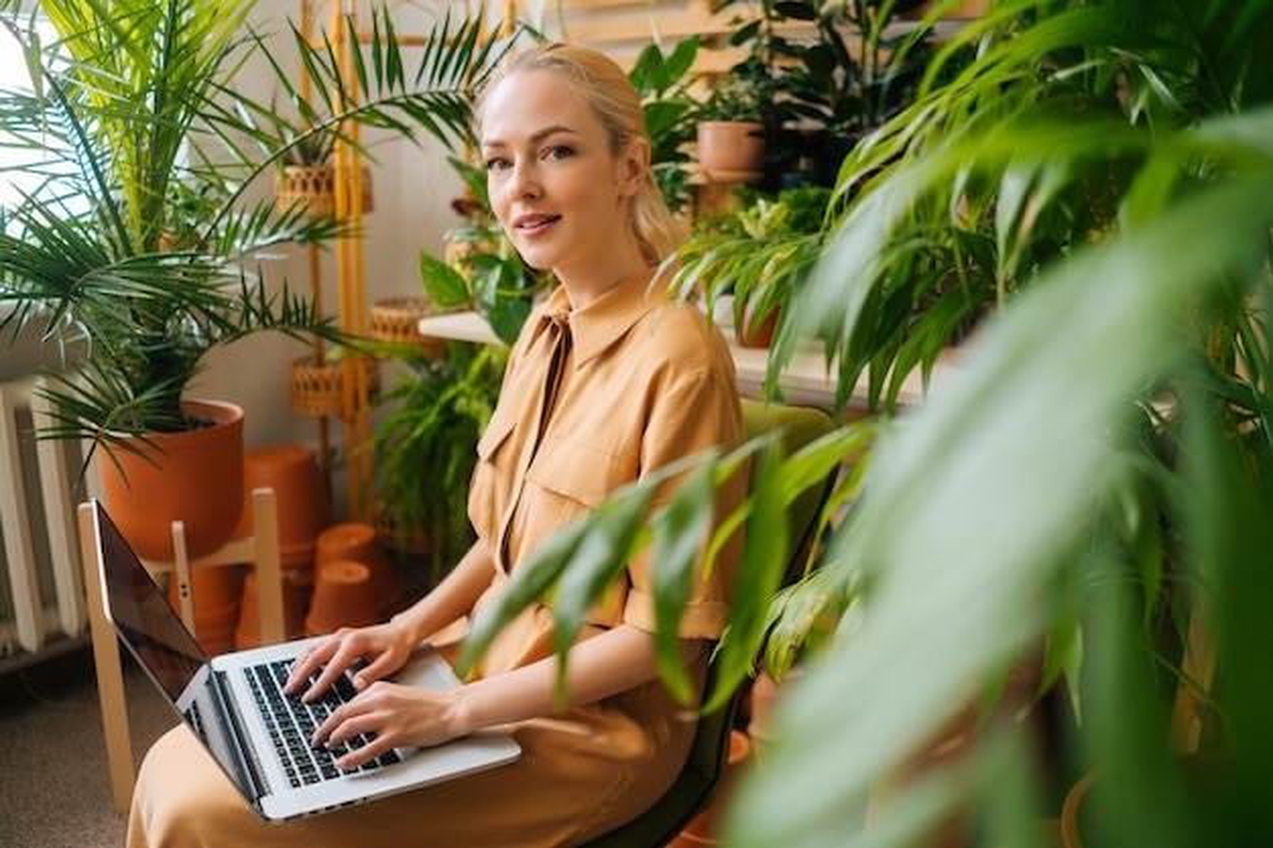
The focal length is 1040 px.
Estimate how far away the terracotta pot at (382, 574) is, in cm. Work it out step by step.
Endpoints: (378, 530), (378, 618)
Actual span ≈ 21.0 cm
Span in the image = 618 - 530 = 88 px
Depth = focal length * actual span / span in the image = 1040 * 21.0 / 88 = 248.2 cm
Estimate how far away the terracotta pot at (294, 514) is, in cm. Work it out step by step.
Endpoints: (285, 444), (286, 569)
Actual span ≈ 30.6 cm
Span in the image = sqrt((286 - 285)^2 + (569 - 444)^2) = 125 px
Depth = focal length * actual span / span in the image = 1040 * 30.6 / 125 = 254.6 cm
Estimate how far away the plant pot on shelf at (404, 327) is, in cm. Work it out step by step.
Endpoints: (369, 306), (445, 351)
Actual span ≈ 21.5 cm
Span in the image = sqrt((445 - 369)^2 + (351 - 306)^2) = 88 px
Depth = focal length * actual span / span in the image = 1040 * 21.5 / 88 = 254.1 cm
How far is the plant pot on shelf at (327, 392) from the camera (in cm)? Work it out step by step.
Endpoints: (287, 385), (379, 390)
Actual span ≈ 22.9 cm
Span in the image = sqrt((379 - 287)^2 + (390 - 385)^2) = 92 px
Depth = focal length * actual span / span in the image = 1040 * 22.9 / 92 = 258.9 cm
